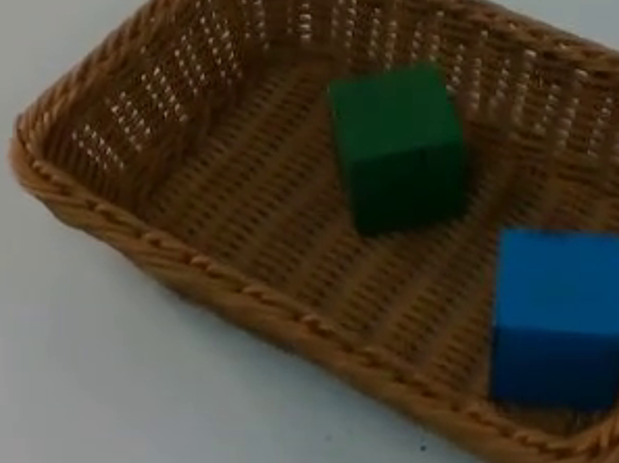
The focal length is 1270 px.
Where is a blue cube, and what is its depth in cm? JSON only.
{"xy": [561, 280], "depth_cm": 47.7}
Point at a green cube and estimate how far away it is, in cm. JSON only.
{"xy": [401, 142], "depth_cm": 52.4}
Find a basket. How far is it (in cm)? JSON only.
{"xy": [182, 144], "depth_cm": 59.4}
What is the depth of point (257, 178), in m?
0.58
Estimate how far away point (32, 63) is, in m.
0.66
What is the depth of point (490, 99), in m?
0.58
